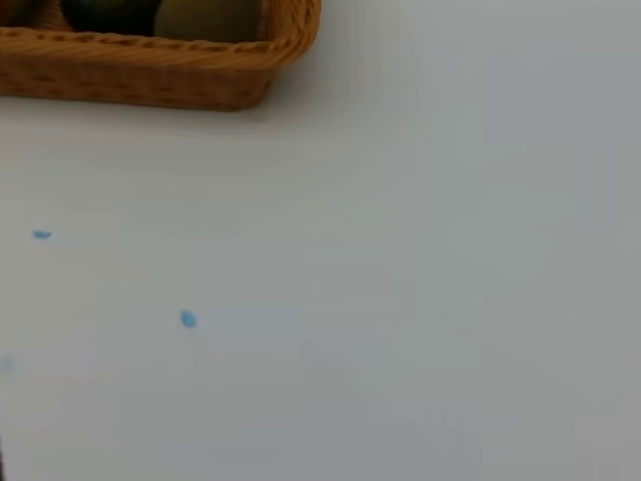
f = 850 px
How far back from the point at (397, 470) is the orange basket at pixel (87, 61) along the optical axis? Use inches. Round it.
4 inches.
How far does the camera sit from the point at (172, 161)? Use inches. Round it.
22 inches.
what is distance of the point at (294, 343) to the camera
Use inches. Round it.
18 inches.
How far is the point at (149, 254) from where the picture was taken? Use inches. Round it.
20 inches.
Range to the point at (157, 155)? Use inches. Round it.
22 inches.
Tell me how far into the scene the point at (384, 106) sits, measured from the camera. Use inches. Round it.
24 inches.
Can you tell if the point at (29, 114) is more than 50 inches away from the camera? True or false?
False.
distance the orange basket at pixel (87, 61) and the point at (172, 161)
Use inches. Round it.
3 inches.
